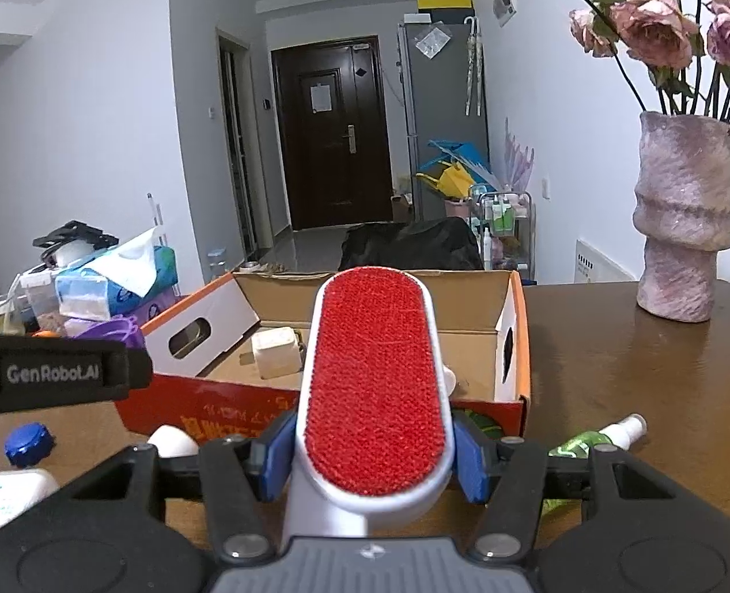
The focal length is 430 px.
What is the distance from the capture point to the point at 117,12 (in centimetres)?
206.0

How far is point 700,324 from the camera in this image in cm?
39.2

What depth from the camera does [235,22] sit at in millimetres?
3223

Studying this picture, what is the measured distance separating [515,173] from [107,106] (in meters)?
2.60

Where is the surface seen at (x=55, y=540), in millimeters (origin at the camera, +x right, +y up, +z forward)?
(-48, -36, 45)

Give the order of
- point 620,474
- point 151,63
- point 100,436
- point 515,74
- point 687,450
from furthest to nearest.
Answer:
point 151,63, point 515,74, point 100,436, point 687,450, point 620,474

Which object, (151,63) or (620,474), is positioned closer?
(620,474)

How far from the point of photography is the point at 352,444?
0.384 feet

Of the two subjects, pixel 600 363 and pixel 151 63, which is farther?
pixel 151 63

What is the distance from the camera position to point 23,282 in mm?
448

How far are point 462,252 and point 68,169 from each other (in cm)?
277.6

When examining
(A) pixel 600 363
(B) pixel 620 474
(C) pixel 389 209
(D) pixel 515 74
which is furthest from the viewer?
(C) pixel 389 209

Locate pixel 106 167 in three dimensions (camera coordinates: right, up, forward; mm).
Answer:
(-1753, 893, 2446)

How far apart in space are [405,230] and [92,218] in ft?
7.71

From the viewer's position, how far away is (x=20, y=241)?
2.66 m

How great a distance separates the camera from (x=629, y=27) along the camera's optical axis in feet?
0.76

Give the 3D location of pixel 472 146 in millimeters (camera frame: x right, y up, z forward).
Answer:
(624, 887, 2368)

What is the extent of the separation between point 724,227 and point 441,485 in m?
0.45

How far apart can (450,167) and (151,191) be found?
190.7 centimetres

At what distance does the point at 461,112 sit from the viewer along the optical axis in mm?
2671

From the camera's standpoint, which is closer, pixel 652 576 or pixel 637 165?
pixel 652 576

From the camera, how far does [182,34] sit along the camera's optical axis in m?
2.31

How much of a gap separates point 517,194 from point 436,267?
0.65 meters
